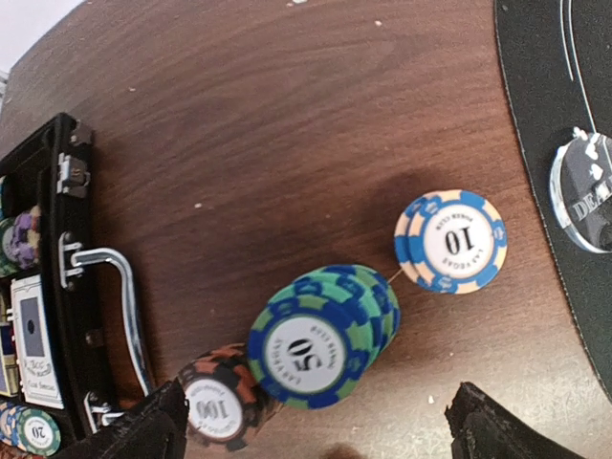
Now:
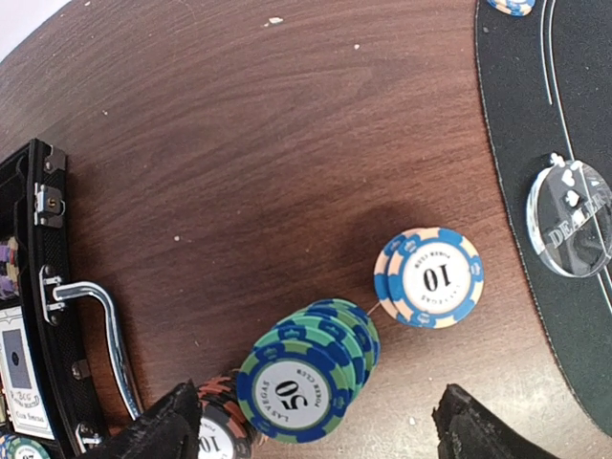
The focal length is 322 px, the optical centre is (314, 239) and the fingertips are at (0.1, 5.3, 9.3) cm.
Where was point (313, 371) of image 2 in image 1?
[328, 328]
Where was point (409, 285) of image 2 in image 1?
[430, 247]
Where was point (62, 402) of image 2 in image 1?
[74, 371]
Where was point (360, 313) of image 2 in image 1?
[380, 278]
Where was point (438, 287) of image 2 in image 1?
[460, 250]
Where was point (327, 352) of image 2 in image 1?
[344, 309]
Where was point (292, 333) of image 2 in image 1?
[308, 288]
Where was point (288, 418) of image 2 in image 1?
[300, 380]
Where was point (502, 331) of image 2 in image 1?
[526, 306]
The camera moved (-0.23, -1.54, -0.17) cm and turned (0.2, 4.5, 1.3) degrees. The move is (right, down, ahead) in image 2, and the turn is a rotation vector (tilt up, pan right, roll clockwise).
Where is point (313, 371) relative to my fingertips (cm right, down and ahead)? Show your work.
In image 1: (328, 328)
Lens distortion: too large to triangulate
Depth ≈ 10.2 cm
Right of the camera ≈ -0.1 cm
Down from the camera ≈ 4.4 cm
From the fingertips = (right, down, depth) - fingertips = (-0.1, 4.4, 10.2) - (0.1, 5.3, 9.3) = (-0.2, -0.9, 0.9) cm
Between the fingers? maybe
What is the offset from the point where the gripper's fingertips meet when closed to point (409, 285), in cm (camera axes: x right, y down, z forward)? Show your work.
In image 1: (430, 247)
Lens distortion: small
Corrected for the turn = (430, 247) rotated by (-0.2, -4.5, -1.3) degrees = (402, 246)
Disparity in y = 246 - 285 = -39 px
Pixels from centre = 246 - 239 = 7 px
Depth = (focal length × move down - pixels from centre × move ahead) / disparity = (322 × (-1.54) - 7 × (-0.17)) / (-39) = (-495.88 - (-1.19)) / (-39) = -494.69 / (-39) = 12.7 cm
Right of the camera ≈ 3.9 cm
Down from the camera ≈ 1.9 cm
From the fingertips = (right, down, depth) - fingertips = (3.9, 1.9, 12.7) - (0.1, 5.3, 9.3) = (3.8, -3.4, 3.4) cm
Between the fingers? no
